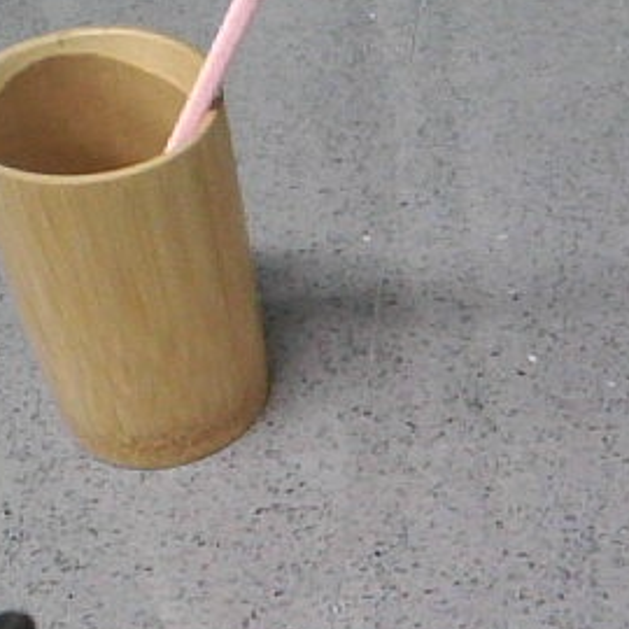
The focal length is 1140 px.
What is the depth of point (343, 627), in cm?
36.5
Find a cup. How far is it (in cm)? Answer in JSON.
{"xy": [117, 234], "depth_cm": 32.6}
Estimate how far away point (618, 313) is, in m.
0.462
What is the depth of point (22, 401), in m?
0.432
